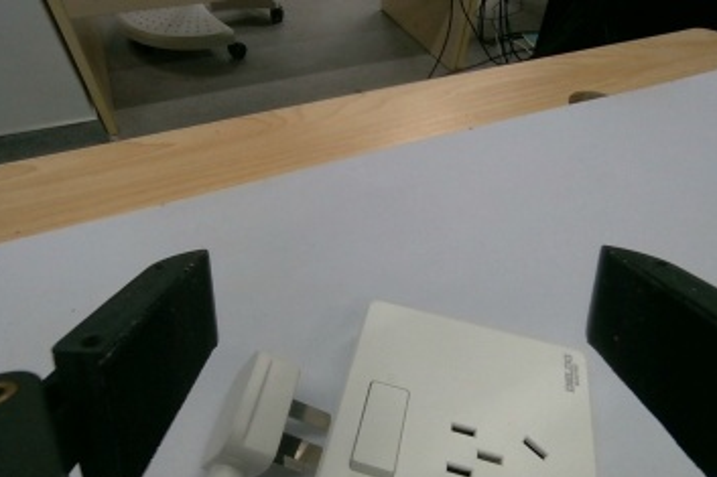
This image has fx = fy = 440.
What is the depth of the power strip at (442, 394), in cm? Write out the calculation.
True size ≈ 8.6 cm
Edge pixels: (344, 394), (588, 394)
Size in the image = 588 − 344 = 244 px
Depth = focal length × true size ÷ size in the image = 440 × 8.6 ÷ 244 = 15.5 cm
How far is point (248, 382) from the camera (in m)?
0.142
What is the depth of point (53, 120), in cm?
117.2
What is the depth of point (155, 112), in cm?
136.7
